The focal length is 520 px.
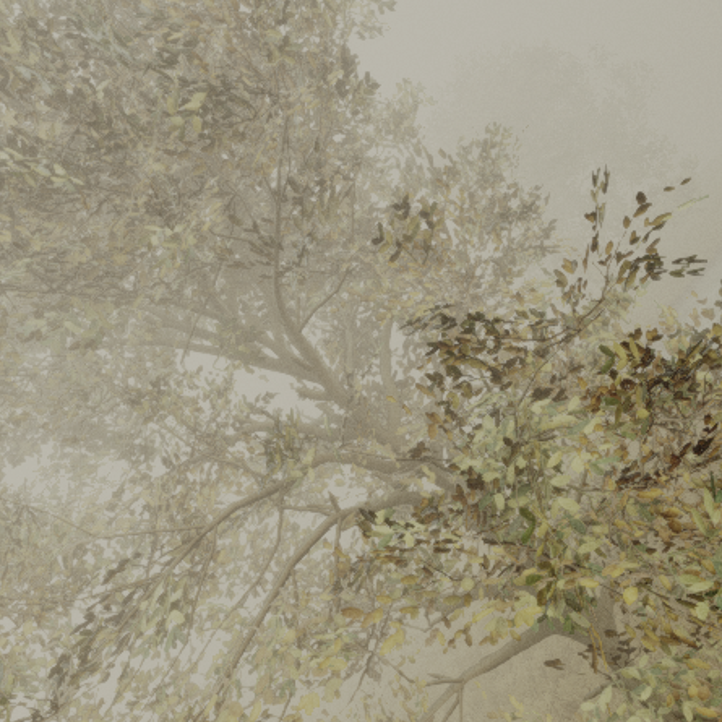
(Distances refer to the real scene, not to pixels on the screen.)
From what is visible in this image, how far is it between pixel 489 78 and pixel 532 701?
108ft

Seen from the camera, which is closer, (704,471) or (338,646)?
(338,646)

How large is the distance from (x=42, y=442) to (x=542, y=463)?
9236mm

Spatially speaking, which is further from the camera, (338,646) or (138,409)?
(138,409)

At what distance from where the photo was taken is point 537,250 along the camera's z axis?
30.2 feet

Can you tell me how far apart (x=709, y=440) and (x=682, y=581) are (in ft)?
2.91

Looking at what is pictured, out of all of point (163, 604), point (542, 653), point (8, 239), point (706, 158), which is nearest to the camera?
point (8, 239)

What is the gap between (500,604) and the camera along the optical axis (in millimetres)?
2811

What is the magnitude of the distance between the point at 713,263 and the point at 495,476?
83.9 ft

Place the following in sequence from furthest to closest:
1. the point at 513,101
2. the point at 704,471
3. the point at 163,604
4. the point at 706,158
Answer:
the point at 706,158 > the point at 513,101 > the point at 704,471 > the point at 163,604

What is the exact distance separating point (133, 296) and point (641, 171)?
87.6 ft

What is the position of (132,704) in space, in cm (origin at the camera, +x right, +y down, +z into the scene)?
(-235, 350, 580)

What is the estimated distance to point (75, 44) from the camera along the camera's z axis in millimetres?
5861

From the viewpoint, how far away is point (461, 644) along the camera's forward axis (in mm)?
15893

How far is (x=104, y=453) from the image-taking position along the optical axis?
8474 mm

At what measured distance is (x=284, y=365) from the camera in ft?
27.3

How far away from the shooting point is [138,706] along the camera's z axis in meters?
5.59

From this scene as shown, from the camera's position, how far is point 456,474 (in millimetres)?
5562

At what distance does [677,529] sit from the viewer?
328 centimetres

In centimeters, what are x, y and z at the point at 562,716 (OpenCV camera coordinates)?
(396, 686, 1084)

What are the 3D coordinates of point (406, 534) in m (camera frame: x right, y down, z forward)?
(0.28, 1.04, 3.30)

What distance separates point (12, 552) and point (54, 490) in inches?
161

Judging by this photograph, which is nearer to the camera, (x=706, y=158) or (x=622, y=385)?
(x=622, y=385)
